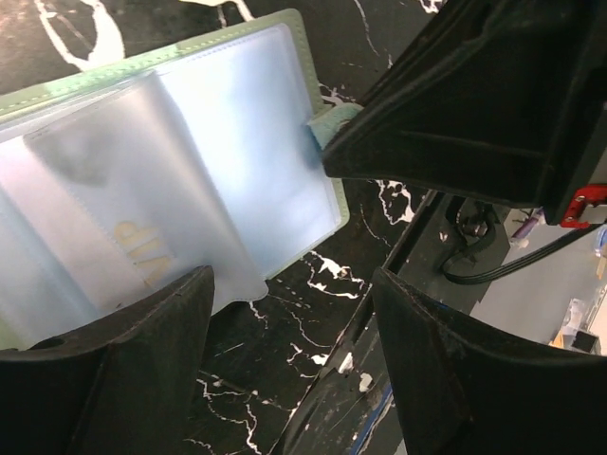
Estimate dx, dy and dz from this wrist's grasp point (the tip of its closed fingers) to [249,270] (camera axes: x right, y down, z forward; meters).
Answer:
(-0.019, -0.001, 0.013)

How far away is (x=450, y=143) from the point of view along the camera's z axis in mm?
128

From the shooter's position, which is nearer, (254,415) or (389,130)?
(389,130)

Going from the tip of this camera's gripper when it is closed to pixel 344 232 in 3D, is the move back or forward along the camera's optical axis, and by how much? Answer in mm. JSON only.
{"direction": "forward", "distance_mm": 57}

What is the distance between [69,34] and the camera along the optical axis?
0.11 meters

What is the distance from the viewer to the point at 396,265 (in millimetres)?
250

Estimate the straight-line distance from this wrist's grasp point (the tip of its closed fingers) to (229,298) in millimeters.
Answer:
32

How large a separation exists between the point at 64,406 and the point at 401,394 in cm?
8.5

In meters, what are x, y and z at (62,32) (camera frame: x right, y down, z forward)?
(-0.071, -0.060, 0.111)

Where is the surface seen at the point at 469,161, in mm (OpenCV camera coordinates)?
(62, -25, 132)

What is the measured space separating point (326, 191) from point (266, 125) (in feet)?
0.15

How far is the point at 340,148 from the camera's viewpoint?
5.71 inches

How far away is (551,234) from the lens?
1.348 feet

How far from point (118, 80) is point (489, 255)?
316 mm

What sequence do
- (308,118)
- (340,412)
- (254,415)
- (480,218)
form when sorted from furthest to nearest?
(480,218)
(340,412)
(254,415)
(308,118)

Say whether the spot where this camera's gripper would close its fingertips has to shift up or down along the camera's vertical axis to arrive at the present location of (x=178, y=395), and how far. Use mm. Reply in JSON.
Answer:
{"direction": "down", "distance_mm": 29}

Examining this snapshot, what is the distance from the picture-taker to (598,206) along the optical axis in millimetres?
105

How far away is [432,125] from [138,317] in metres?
0.11

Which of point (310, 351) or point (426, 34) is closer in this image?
point (426, 34)

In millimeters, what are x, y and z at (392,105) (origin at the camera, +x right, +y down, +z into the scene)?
(32, -41, 122)

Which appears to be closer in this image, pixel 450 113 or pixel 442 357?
pixel 442 357

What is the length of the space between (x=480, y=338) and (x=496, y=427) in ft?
0.06

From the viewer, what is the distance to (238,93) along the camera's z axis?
14.2 centimetres

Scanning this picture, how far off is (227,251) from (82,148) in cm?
6.4

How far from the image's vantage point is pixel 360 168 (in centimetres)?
15.0

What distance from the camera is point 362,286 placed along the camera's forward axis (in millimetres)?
227

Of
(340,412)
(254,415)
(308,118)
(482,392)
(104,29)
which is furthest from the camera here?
(340,412)
